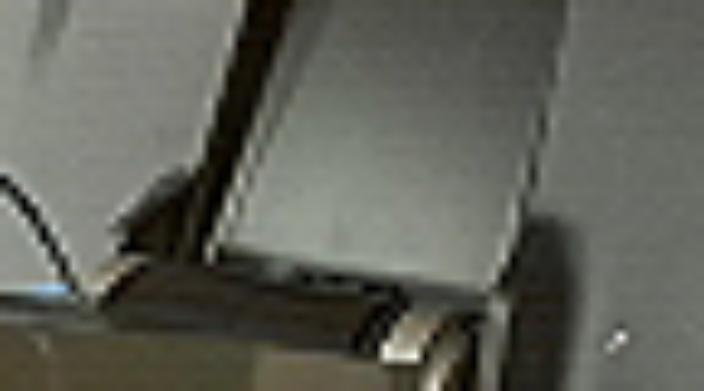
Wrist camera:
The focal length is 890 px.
* **the surface at [151, 268] camera range:** 403 millimetres
* **real distance the surface at [474, 356] to the surface at [151, 268]:** 147 millimetres
* **camera-to-surface at [474, 356] distance:** 361 millimetres
* **depth offset the surface at [337, 24] relative to the surface at [435, 347]:** 199 millimetres
* **the surface at [660, 112] distance from lens:** 409 millimetres
* **depth to the surface at [454, 239]:** 455 millimetres
